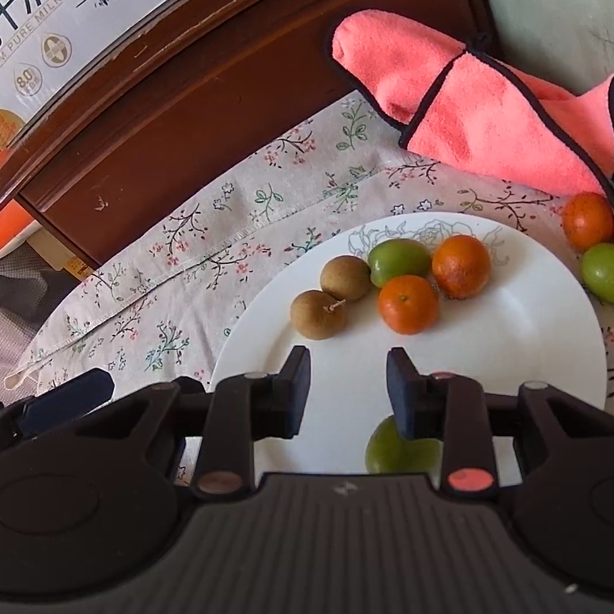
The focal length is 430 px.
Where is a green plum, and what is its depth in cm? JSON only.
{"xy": [389, 454], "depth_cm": 15.2}
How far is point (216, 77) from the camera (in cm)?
30.0
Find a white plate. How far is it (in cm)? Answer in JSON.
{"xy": [533, 325], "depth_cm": 18.9}
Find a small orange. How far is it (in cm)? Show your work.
Pixel: (408, 301)
Edge pixels: (392, 278), (423, 329)
Size in pixels = √((423 − 392)² + (329 − 278)²) = 60 px
True size ≈ 3.0 cm
Distance = focal length × true size / size in pixels = 430 × 3.0 / 60 = 21.5 cm
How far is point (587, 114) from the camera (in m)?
0.222
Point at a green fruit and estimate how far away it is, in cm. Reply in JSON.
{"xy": [612, 270], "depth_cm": 17.3}
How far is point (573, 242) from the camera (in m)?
0.201
